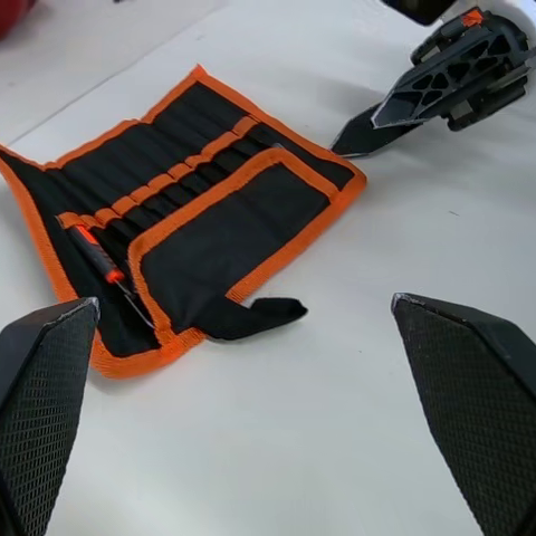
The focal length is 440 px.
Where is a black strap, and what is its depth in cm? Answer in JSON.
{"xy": [225, 318], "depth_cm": 21.9}
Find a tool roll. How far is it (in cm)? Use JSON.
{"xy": [198, 198], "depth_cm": 26.5}
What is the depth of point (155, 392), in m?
0.196
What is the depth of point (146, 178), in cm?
27.6
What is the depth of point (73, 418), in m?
0.086
